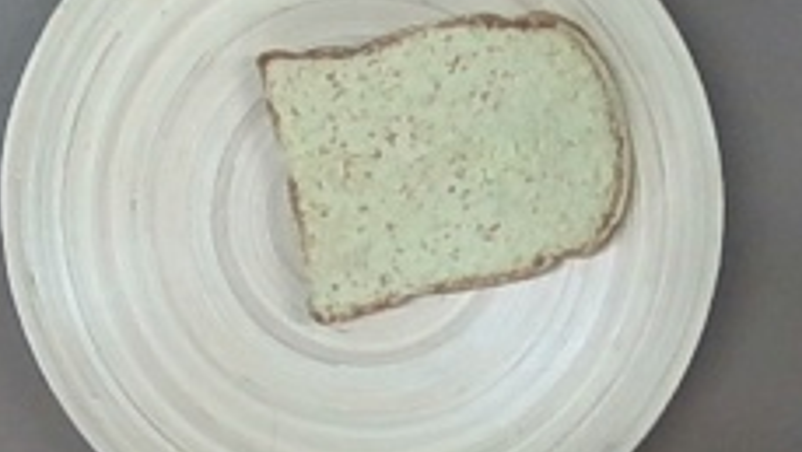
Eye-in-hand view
In reality, the larger of the bread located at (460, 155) and the plate located at (411, 436) is the plate.
In image terms, the vertical direction the bread must move to reach the plate located at (411, 436) is down.
